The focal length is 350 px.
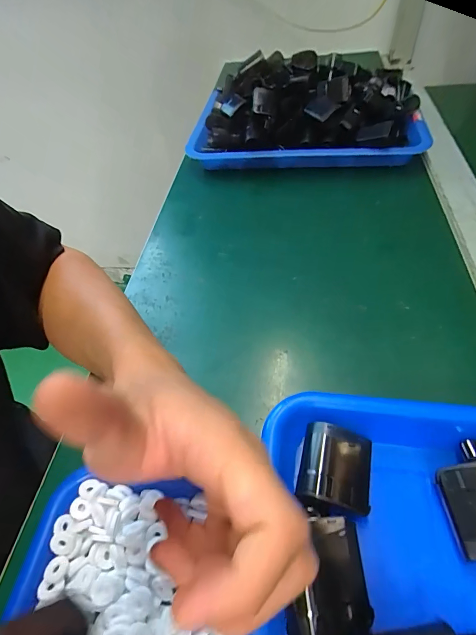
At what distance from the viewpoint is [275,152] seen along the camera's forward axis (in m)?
0.461

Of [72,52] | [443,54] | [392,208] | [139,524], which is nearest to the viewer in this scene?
[139,524]

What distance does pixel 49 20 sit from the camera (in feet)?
2.965

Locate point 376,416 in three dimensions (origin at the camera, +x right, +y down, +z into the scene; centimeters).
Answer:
(8.2, 5.9, 20.6)

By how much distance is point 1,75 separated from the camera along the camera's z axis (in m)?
0.987

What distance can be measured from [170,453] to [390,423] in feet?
0.452

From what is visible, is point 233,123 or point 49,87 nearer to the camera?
point 233,123

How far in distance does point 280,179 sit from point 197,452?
0.441m

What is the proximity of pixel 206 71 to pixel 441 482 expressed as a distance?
798 mm

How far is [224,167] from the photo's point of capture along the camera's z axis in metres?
0.498

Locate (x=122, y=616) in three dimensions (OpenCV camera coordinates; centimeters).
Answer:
(-6.2, 15.9, 18.5)

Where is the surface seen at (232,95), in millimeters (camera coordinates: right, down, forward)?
(-9, -330, 516)

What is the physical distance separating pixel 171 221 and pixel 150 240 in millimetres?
41

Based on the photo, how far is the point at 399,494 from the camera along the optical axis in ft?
0.660

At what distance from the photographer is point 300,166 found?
48.2cm

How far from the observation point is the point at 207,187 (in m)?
0.488

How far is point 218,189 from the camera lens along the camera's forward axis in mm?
483

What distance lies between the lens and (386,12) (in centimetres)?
69.2

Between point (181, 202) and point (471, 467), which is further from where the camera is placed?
point (181, 202)

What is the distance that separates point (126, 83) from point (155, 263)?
2.564 ft

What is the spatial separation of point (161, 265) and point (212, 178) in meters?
0.187

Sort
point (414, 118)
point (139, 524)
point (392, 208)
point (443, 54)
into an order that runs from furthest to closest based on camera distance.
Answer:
point (443, 54)
point (414, 118)
point (392, 208)
point (139, 524)
